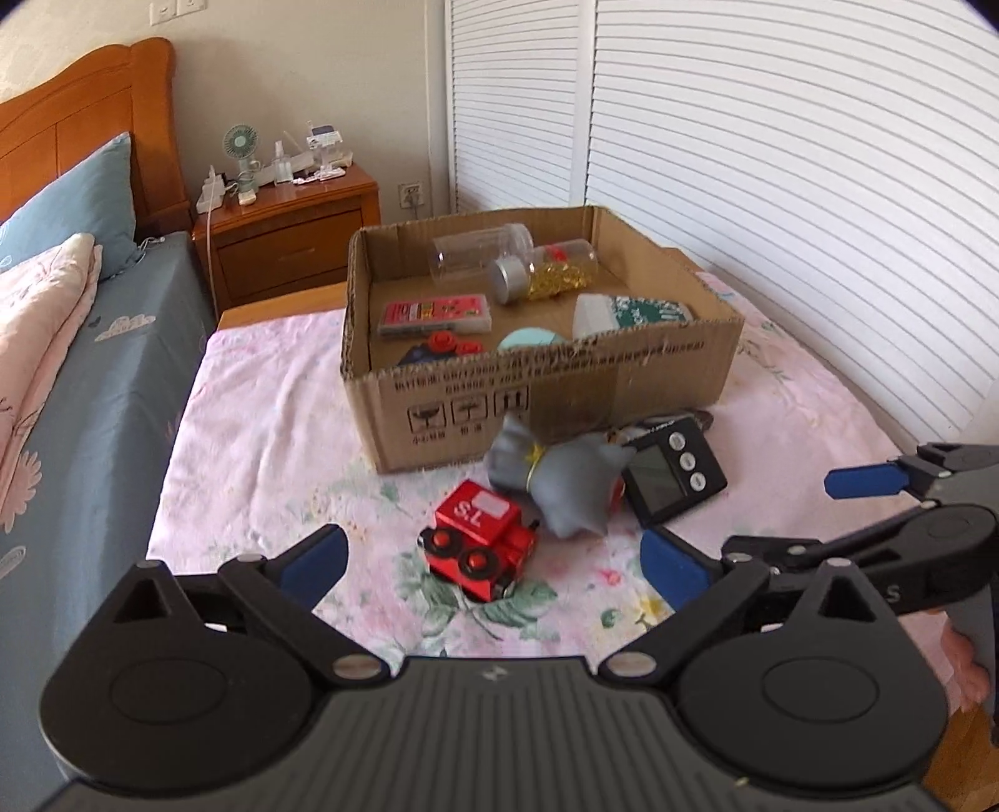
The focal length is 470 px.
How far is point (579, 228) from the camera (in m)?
0.455
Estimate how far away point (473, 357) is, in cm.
23.6
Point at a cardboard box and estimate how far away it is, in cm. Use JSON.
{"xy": [421, 415], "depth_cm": 25.0}
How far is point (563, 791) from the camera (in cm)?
3.8
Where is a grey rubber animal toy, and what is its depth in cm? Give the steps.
Pixel: (574, 480)
Edge pixels: (489, 450), (616, 499)
Apparent size = sqrt((616 - 489)^2 + (499 - 450)^2) = 136 px
Physical size: about 7.0 cm
Distance from the camera = focal length * physical size / apparent size = 470 * 7.0 / 136 = 24.2 cm
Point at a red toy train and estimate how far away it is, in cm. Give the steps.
Pixel: (480, 545)
Edge pixels: (435, 514), (522, 568)
Apparent size = sqrt((522 - 435)^2 + (568 - 514)^2) = 102 px
Physical size: about 5.1 cm
Distance from the camera = focal length * physical size / apparent size = 470 * 5.1 / 102 = 23.5 cm
